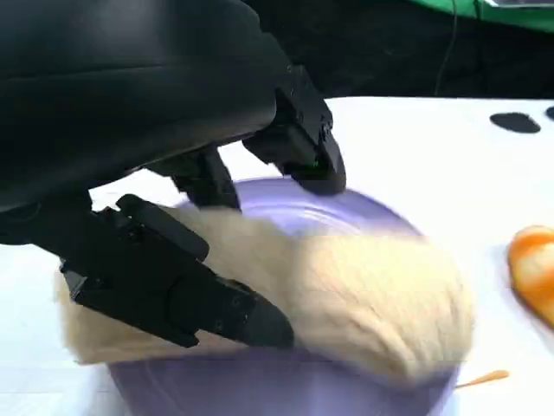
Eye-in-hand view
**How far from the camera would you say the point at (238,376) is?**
Looks like 174 mm.

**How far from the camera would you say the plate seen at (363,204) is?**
Looks like 260 mm.

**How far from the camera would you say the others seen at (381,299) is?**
Looks like 139 mm.

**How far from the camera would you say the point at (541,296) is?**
Looks like 199 mm.

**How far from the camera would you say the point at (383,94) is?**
Looks like 714 mm.

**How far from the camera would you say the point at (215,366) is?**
Looks like 178 mm.

